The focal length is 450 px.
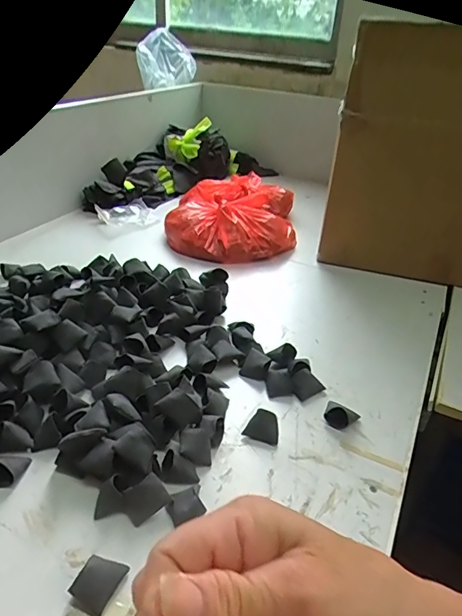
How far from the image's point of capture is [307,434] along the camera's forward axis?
1.885 ft

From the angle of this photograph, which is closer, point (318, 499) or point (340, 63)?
point (318, 499)

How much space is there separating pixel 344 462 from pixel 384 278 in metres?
0.509

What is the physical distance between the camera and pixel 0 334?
2.013 ft

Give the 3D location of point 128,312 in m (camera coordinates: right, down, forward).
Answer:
(-0.161, 0.007, 0.710)

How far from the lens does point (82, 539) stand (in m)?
0.445

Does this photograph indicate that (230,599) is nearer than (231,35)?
Yes

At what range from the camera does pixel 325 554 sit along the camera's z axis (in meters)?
0.164

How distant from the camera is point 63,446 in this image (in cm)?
49.9

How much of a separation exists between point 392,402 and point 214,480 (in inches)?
10.91

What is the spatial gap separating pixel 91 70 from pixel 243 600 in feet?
6.355

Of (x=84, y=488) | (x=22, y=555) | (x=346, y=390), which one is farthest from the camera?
(x=346, y=390)

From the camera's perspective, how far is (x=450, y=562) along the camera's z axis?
1.007m

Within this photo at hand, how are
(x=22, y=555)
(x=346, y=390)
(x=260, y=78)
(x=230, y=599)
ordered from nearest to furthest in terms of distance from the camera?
(x=230, y=599)
(x=22, y=555)
(x=346, y=390)
(x=260, y=78)

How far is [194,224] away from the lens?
3.221ft

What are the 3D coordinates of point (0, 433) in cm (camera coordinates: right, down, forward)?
(-26.5, 14.5, 52.1)

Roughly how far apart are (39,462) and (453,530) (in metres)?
0.888

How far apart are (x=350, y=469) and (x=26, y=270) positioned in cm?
62.9

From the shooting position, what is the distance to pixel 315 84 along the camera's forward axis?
53.05 inches

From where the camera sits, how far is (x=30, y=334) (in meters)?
0.606

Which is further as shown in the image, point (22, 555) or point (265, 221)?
point (265, 221)

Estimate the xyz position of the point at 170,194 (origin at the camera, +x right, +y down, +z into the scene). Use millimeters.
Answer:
(-166, -311, 1247)

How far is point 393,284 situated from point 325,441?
471 mm
